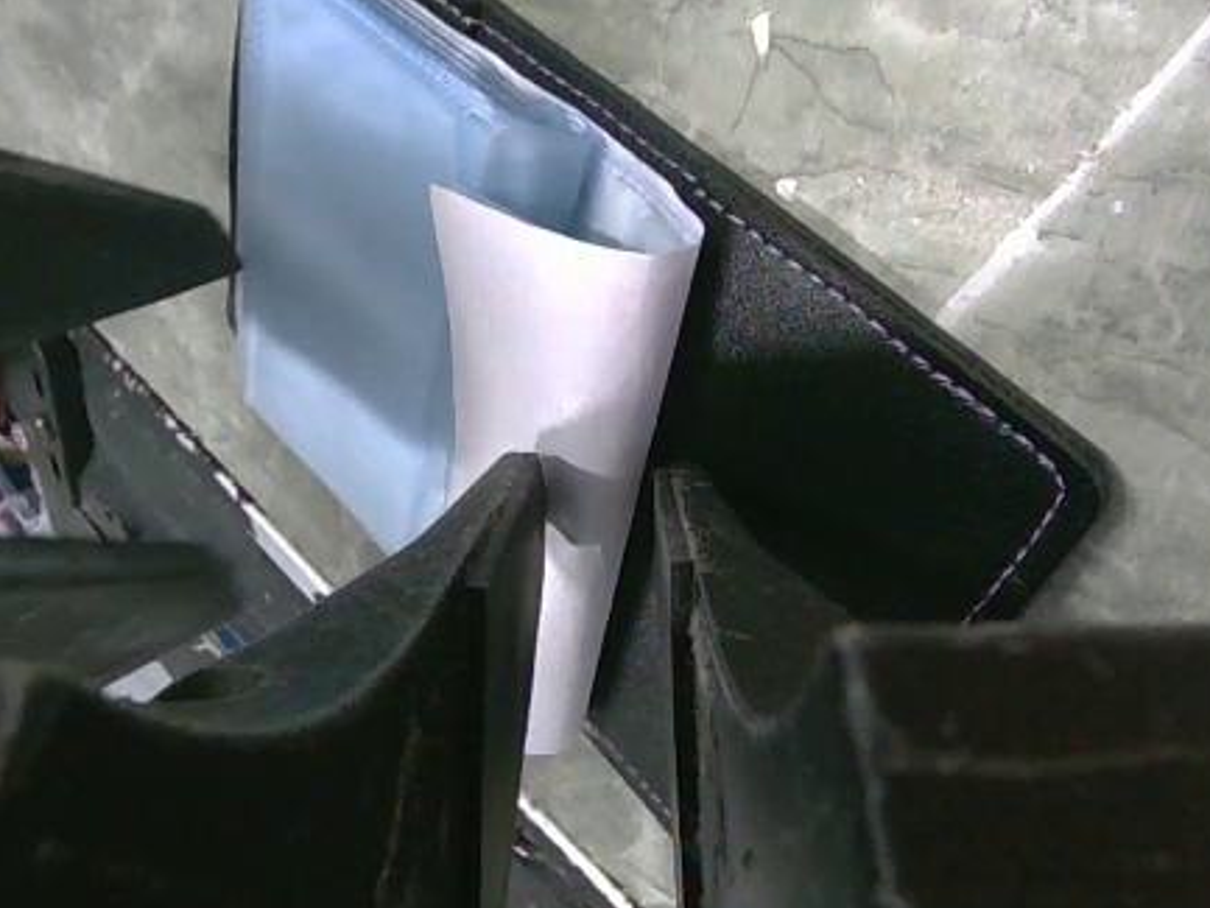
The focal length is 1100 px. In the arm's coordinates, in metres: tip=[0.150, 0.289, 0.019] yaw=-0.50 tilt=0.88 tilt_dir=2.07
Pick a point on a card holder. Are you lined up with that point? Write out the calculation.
Card holder: at (876, 456)
Going straight down, the gripper lands at: (621, 468)
Offset right in the image ≈ 0.034 m
Offset up in the image ≈ 0.014 m
Image right, in the arm's axes = (cos(yaw), sin(yaw)) = (cos(-0.50), sin(-0.50)) = (0.878, -0.479)
Image up, in the arm's axes = (-sin(yaw), cos(yaw)) = (0.479, 0.878)
Move = offset right × image right + offset up × image up = 0.034 × (0.878, -0.479) + 0.014 × (0.479, 0.878) = (0.037, -0.004) m
New position = tip + move = (0.150, 0.289) + (0.037, -0.004) = (0.187, 0.285) m
Distance to move = √(0.037² + (-0.004)²) = 0.037 m
Lined up (within 0.02 m)? 0.037 ≥ 0.02, so no
